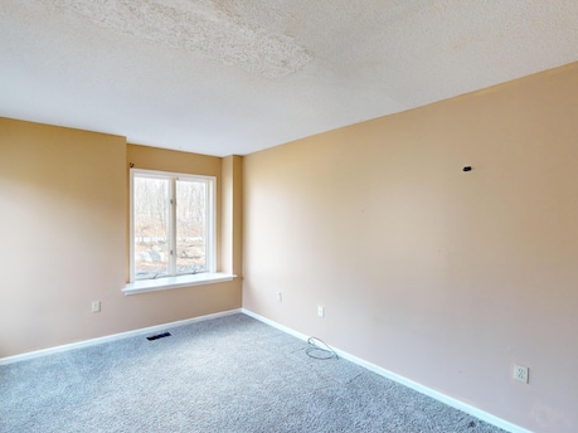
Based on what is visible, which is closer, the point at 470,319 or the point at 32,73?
the point at 32,73

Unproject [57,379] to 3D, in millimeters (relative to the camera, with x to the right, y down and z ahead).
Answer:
(-2035, 1429, 2528)

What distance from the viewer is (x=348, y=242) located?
3313 mm

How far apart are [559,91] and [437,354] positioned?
79.2 inches

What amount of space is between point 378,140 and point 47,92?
282 centimetres

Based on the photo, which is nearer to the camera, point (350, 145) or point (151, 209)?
point (350, 145)

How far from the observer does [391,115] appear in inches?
116

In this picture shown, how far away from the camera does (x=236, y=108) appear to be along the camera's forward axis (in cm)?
273

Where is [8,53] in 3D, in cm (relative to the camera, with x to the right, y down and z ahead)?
(-166, -96, 168)

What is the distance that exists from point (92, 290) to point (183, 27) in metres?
2.99

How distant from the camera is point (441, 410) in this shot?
97.9 inches

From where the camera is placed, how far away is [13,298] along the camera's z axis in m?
2.79

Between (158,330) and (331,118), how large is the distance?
320 centimetres

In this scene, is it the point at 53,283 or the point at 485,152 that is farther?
the point at 53,283

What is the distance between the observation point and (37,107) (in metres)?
2.52

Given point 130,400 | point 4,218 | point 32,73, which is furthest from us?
point 4,218

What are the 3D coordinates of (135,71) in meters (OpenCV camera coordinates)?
(-1.02, -0.95, 1.97)

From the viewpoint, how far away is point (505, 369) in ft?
7.65

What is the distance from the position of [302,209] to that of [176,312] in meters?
2.13

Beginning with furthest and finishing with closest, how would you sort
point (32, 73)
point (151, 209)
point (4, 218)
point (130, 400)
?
point (151, 209), point (4, 218), point (130, 400), point (32, 73)

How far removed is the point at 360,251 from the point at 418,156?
1016 millimetres

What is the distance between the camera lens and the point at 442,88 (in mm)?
2433

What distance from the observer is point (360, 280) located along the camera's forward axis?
320 cm
